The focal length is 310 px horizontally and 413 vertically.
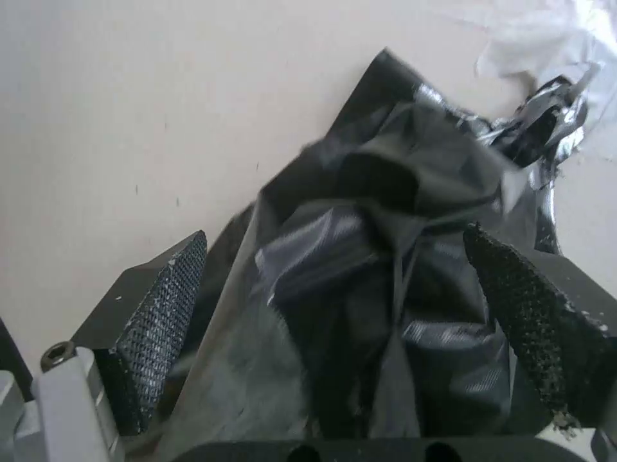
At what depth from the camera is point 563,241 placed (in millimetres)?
264

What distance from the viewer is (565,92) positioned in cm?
25.2

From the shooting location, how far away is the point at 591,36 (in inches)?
9.68

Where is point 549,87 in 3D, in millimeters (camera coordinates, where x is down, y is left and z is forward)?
(-91, -202, 258)

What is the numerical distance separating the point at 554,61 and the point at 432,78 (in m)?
0.096

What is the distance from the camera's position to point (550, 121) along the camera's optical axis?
9.85 inches

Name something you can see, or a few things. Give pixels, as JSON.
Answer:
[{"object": "trash bag", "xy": [385, 256]}]

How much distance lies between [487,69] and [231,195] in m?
0.286

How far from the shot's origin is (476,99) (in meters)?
0.279

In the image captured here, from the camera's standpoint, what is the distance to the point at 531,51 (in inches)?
10.35

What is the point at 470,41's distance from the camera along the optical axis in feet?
0.913

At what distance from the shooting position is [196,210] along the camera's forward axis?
1.317 ft

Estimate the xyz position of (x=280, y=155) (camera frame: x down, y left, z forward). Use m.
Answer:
(-0.065, 0.032, 0.352)
